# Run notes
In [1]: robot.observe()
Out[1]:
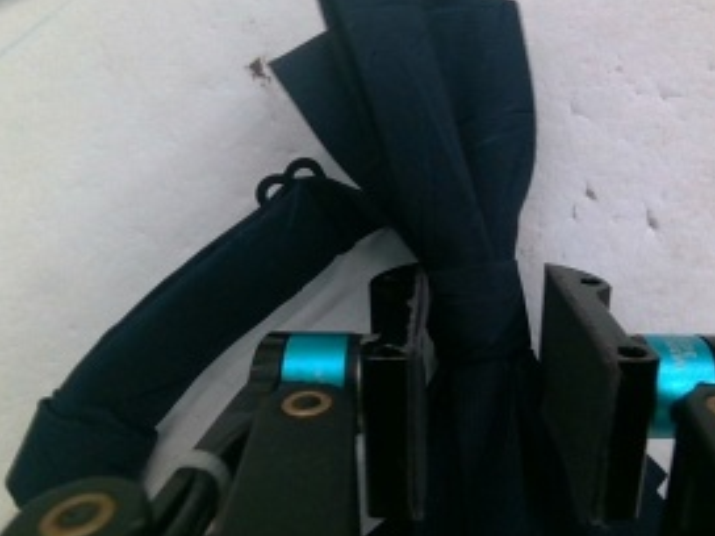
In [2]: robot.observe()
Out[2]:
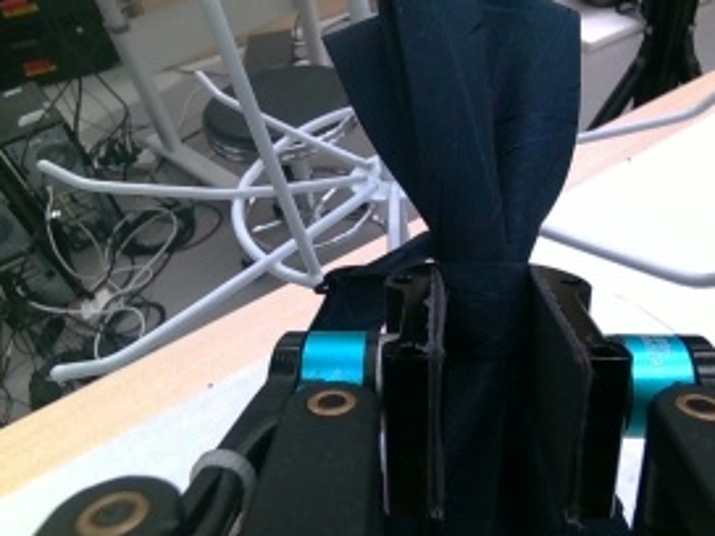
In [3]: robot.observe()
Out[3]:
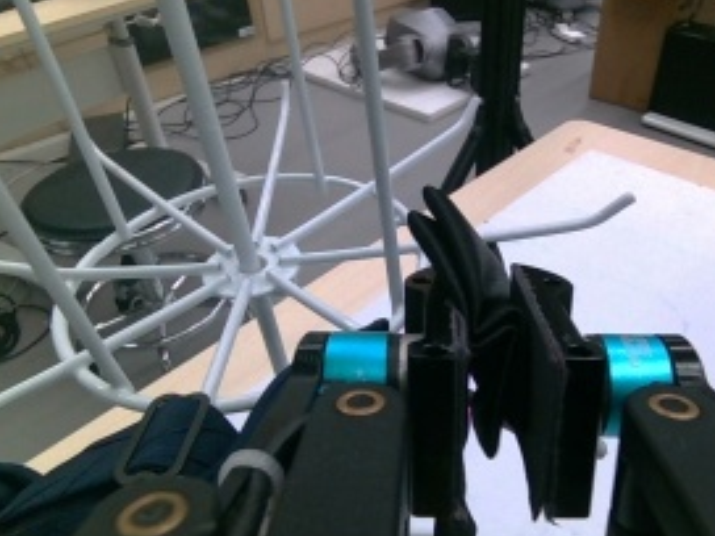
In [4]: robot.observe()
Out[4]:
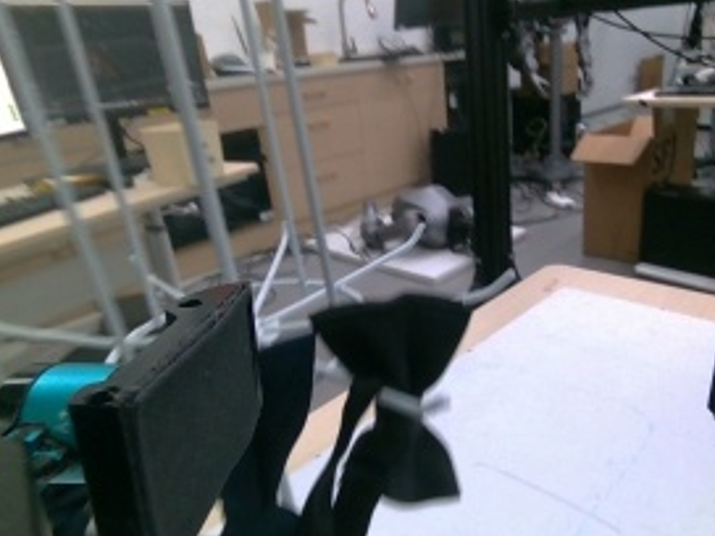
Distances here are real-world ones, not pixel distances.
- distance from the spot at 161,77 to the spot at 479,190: 41 in
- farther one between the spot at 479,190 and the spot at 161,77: the spot at 161,77
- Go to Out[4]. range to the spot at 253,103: 109 in
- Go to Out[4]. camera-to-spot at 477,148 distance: 60 in
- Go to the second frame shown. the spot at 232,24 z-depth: 70 in
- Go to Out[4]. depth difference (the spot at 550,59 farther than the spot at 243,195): 21 in
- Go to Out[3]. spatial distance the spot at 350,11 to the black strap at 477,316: 123 in
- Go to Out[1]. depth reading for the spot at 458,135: 3 in
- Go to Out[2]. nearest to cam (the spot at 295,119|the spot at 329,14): the spot at 295,119
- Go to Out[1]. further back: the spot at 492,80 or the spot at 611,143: the spot at 611,143
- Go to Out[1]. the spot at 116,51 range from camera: 5 in
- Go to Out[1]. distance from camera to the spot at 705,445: 2 in
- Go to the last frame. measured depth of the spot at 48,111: 65 in
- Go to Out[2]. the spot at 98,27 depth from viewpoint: 96 in
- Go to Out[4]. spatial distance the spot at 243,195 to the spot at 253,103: 17 in
